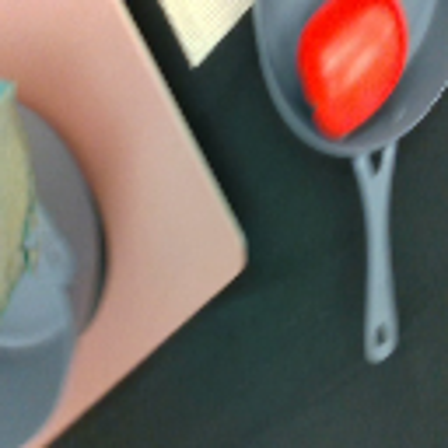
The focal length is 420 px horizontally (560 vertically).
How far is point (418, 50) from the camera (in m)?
0.24
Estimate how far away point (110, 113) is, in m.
0.23
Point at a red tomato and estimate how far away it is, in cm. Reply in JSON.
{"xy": [351, 54], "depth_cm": 22.1}
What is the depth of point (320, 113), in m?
0.23
